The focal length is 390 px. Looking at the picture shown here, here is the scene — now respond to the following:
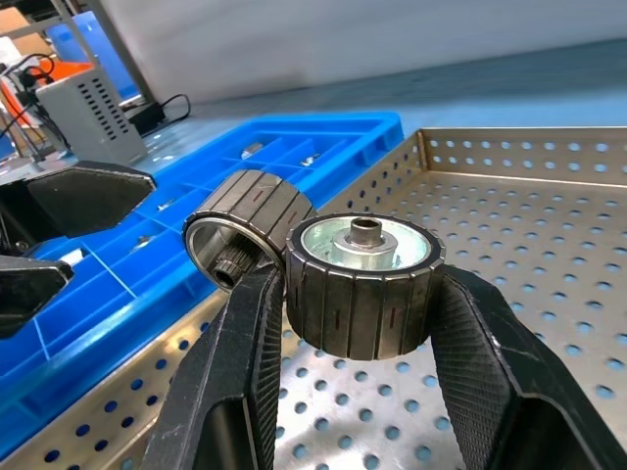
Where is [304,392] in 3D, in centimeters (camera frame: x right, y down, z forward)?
(-0.3, 7.8, 19.4)

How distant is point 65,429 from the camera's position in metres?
0.177

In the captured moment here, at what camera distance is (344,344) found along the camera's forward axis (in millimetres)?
85

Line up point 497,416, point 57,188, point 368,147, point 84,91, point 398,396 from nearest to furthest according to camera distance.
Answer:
point 497,416, point 57,188, point 398,396, point 368,147, point 84,91

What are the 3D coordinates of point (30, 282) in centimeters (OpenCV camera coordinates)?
(-7.6, 1.2, 10.4)

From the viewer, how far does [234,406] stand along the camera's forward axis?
5.7 centimetres

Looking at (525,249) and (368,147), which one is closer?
(525,249)

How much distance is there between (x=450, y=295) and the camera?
82 millimetres

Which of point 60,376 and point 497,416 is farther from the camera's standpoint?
point 60,376

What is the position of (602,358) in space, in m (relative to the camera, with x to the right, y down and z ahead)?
(0.123, 0.051, 0.161)

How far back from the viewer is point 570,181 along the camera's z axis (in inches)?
10.34

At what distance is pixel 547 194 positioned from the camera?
262 mm

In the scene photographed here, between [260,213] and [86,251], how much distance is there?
321 mm

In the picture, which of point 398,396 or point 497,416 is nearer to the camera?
point 497,416

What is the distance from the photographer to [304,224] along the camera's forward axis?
9.8 centimetres

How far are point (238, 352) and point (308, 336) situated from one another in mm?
28

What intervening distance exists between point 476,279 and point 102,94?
805 millimetres

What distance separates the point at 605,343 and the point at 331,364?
0.124 m

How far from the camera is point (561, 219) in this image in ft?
0.779

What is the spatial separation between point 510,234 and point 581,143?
3.08 inches

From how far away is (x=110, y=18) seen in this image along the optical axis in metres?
1.113

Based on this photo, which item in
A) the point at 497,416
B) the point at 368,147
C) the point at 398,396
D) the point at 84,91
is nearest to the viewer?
the point at 497,416

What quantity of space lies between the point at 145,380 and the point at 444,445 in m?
0.146
